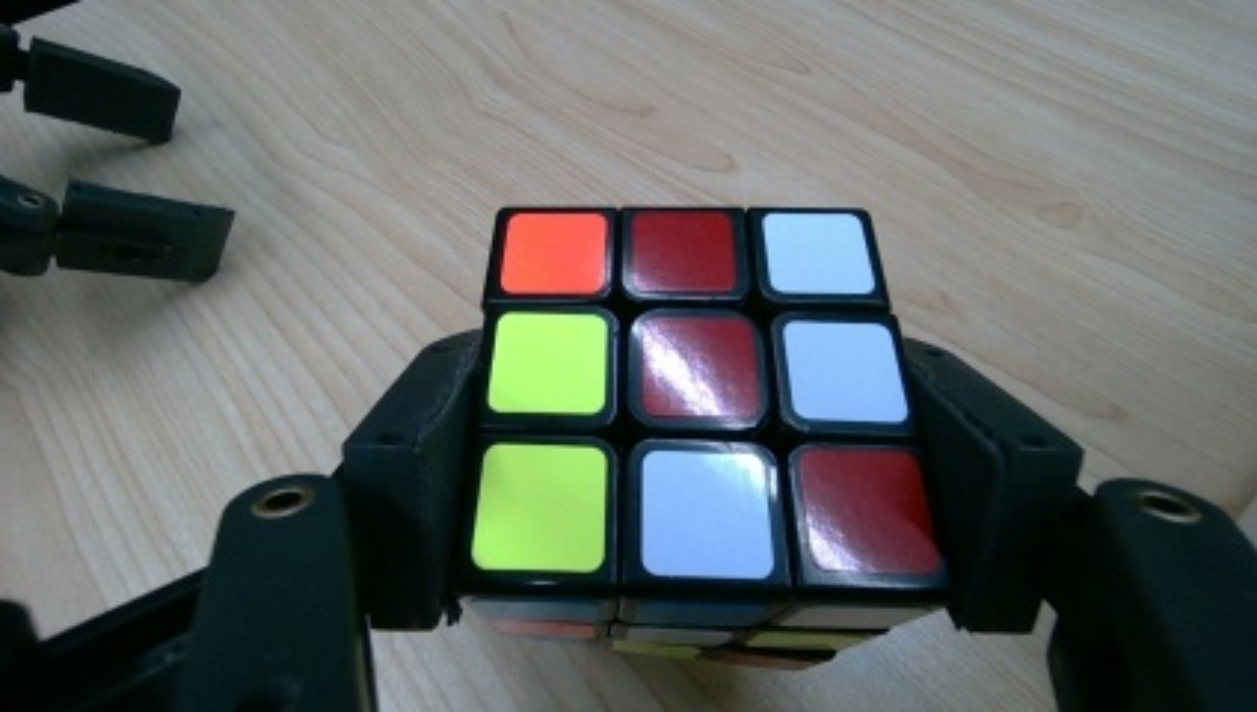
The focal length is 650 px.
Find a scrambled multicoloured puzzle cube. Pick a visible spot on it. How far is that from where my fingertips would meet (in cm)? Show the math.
Where the fingertips would meet: at (677, 393), depth: about 11.2 cm
Scrambled multicoloured puzzle cube: at (701, 508), depth: about 7.9 cm
Ahead = object depth - fingertip depth = 7.9 - 11.2 = -3.3 cm
Right of the fingertips: about 0.0 cm
Down from the fingertips: about 1.2 cm
Straight-line distance = sqrt(ahead^2 + right^2 + down^2) = sqrt((-3.3)^2 + 0.0^2 + 1.2^2) = 3.5 cm
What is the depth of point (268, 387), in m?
0.179
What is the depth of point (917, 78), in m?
0.246
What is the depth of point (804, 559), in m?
0.076
